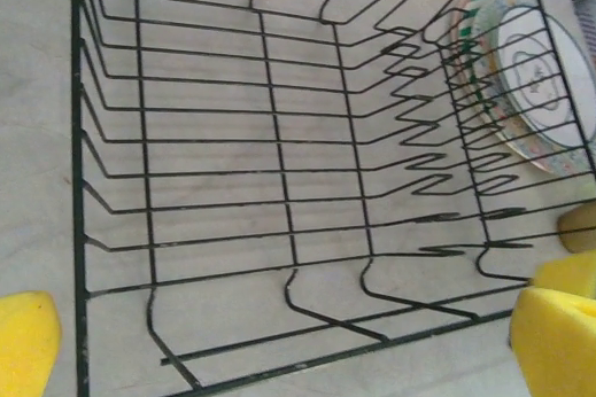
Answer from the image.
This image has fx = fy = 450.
gripper tip distance to the empty rack at (264, 155) ... 30.5 cm
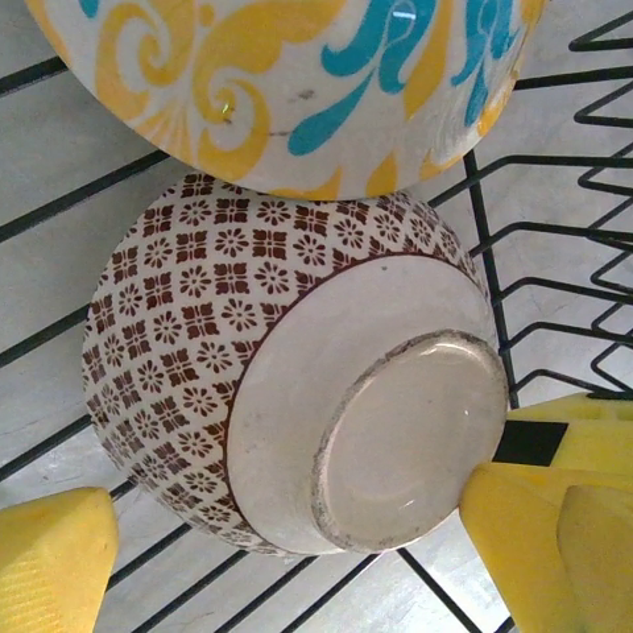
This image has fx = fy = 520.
gripper tip distance to the yellow-and-turquoise bowl at (301, 79) ... 7.5 cm
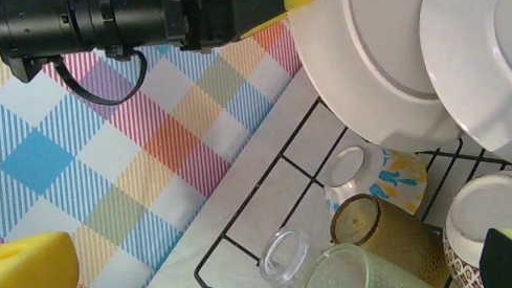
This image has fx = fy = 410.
gripper tip distance to the amber cup at (382, 231) ... 23.9 cm
